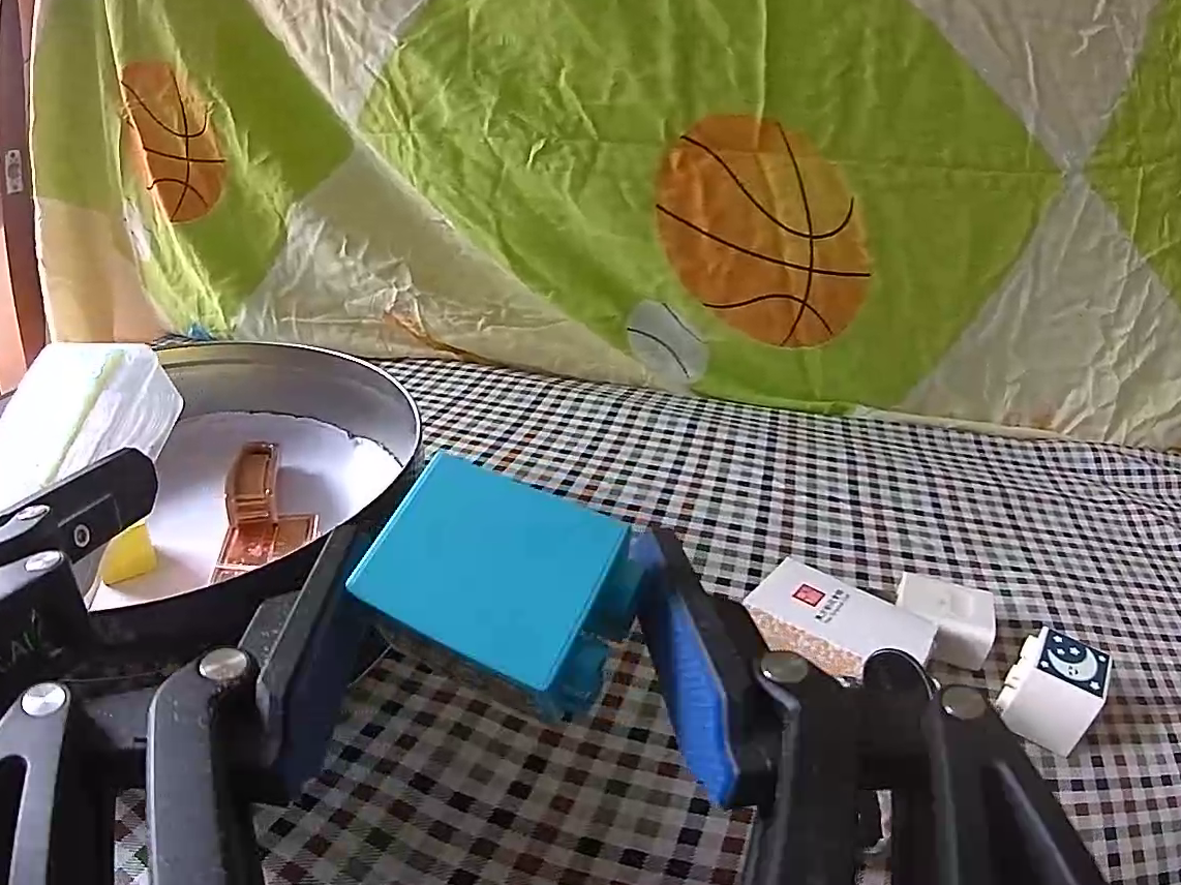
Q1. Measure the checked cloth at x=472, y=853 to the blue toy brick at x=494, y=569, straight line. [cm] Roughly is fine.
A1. 12

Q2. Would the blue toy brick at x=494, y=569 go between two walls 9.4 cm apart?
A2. yep

